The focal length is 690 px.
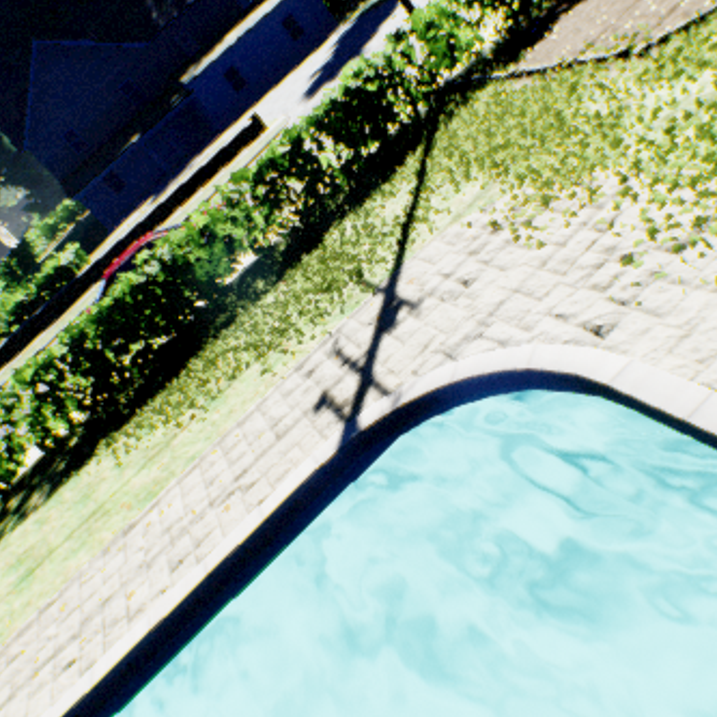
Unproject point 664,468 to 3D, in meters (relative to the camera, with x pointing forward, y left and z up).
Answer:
(6.50, -2.84, -1.00)

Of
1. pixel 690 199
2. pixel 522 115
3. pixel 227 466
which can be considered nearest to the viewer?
pixel 690 199

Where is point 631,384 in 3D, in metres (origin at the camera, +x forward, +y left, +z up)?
(5.60, -2.20, -0.19)

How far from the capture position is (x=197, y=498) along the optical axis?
916cm

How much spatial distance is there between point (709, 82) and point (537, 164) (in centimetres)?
230

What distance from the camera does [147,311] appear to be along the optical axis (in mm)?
14928

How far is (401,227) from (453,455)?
4.71 metres

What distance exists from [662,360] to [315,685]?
19.0ft

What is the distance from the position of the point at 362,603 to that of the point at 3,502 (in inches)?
385

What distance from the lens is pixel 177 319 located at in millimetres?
14463

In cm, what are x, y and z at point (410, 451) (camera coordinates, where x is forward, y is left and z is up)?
(799, -59, -104)

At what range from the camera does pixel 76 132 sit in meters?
44.8

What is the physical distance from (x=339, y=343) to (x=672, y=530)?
4736 millimetres

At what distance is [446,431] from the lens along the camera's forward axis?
783 cm

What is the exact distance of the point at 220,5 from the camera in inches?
1795

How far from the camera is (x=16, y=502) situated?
1416cm

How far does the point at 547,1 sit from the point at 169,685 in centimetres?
1558

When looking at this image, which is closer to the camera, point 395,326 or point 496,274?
point 496,274

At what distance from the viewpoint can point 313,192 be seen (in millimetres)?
14606

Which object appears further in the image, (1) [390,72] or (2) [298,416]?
(1) [390,72]

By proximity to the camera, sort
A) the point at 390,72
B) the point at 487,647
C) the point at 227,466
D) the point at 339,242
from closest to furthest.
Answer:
the point at 487,647 → the point at 227,466 → the point at 339,242 → the point at 390,72

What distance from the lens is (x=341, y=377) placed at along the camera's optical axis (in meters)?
8.97

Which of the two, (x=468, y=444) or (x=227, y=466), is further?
(x=227, y=466)
